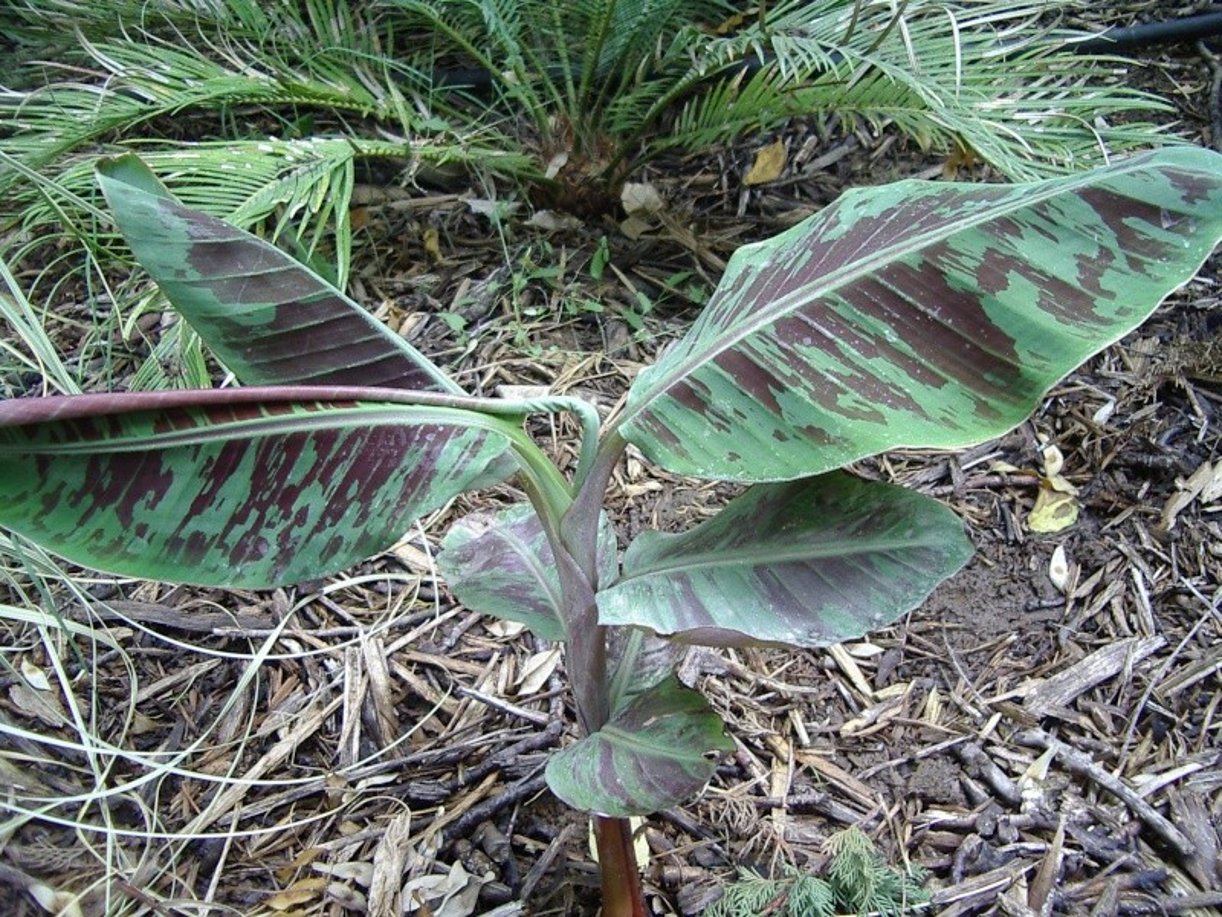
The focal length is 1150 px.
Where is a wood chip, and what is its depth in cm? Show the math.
Pixel: (1089, 673)
Edges: (1024, 706), (1160, 636)
Apparent size = sqrt((1160 - 1024)**2 + (706 - 636)**2) = 153 px
Physical size ~ 9.6 cm
Distance = focal length * physical size / apparent size = 1150 * 9.6 / 153 = 72.2 cm
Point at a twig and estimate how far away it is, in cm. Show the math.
Pixel: (1109, 786)
Edges: (1028, 729), (1195, 850)
Apparent size = sqrt((1195 - 1028)**2 + (850 - 729)**2) = 206 px
Physical size ~ 12.0 cm
Distance = focal length * physical size / apparent size = 1150 * 12.0 / 206 = 67.0 cm
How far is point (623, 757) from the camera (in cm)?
51.7
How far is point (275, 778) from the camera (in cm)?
67.2
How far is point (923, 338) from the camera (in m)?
0.483
